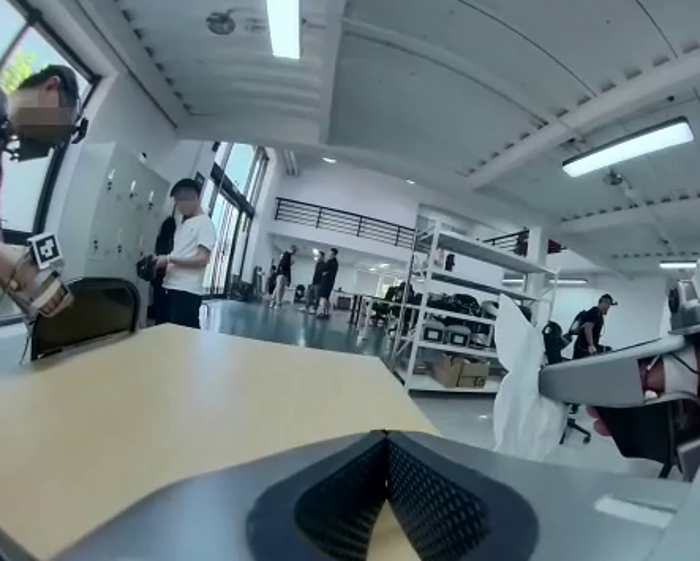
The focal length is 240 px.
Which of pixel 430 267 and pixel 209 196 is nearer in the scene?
pixel 430 267

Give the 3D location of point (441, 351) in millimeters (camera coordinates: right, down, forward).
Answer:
(1053, 812, 2526)

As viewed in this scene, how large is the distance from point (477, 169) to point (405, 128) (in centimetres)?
106.0

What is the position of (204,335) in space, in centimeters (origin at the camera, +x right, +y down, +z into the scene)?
(-60.6, 21.0, 91.3)

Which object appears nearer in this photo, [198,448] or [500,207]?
[198,448]

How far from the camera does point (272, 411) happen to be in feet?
1.490

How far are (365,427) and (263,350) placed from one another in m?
0.586

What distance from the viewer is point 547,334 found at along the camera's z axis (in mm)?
1818

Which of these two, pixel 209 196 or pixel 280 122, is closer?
pixel 280 122

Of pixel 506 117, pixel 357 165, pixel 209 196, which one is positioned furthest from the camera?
pixel 209 196

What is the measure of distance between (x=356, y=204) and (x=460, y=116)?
3.379 meters

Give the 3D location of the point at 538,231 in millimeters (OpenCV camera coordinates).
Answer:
(2843, -863, 3023)

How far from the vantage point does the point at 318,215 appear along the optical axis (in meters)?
5.113

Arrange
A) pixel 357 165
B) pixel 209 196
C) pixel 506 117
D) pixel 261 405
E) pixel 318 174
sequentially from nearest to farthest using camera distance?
pixel 261 405 < pixel 506 117 < pixel 357 165 < pixel 209 196 < pixel 318 174

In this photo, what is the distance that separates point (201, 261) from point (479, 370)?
9.217 ft

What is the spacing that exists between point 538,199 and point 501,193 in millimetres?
546

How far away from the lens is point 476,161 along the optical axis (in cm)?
249.0

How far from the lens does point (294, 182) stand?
5.074 metres

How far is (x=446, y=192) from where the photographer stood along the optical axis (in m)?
3.003

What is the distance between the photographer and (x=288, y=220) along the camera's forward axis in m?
5.100

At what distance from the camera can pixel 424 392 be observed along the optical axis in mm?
2370

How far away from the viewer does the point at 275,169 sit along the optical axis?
501.6cm

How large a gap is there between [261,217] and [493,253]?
4.447 m
